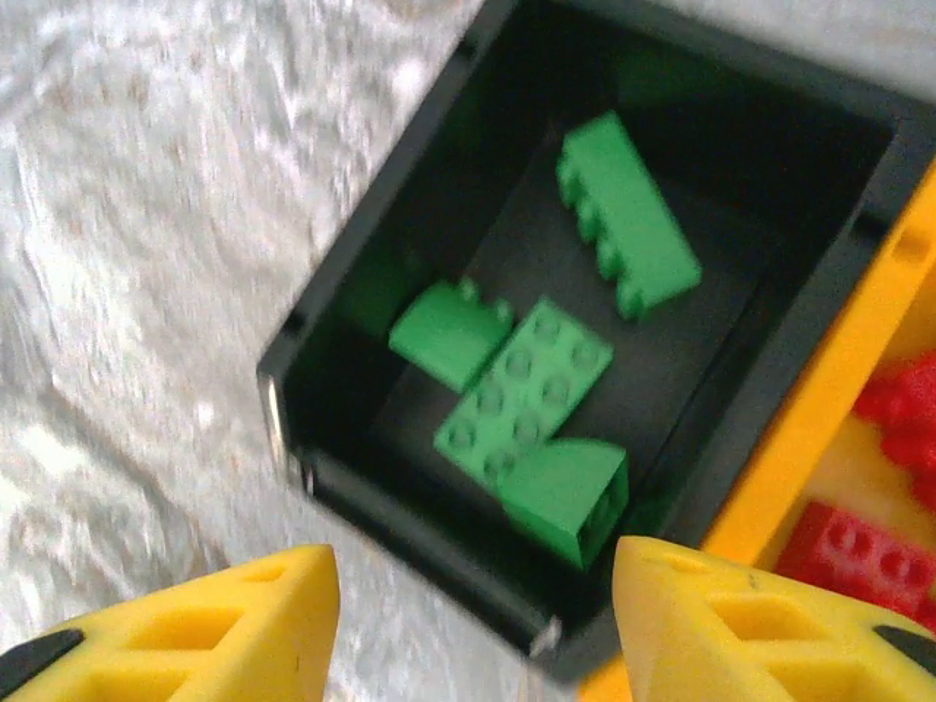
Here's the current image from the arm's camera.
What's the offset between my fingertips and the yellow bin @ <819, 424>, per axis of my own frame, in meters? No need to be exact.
0.08 m to the right / 0.00 m up / 0.04 m forward
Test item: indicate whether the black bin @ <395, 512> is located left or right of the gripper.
Left
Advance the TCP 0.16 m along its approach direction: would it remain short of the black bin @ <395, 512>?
No
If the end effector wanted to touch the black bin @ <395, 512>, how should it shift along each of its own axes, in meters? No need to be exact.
0.02 m to the left / 0.05 m down / 0.07 m forward
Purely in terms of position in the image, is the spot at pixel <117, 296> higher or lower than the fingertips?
Higher
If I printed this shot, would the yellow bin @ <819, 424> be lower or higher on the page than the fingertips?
Higher
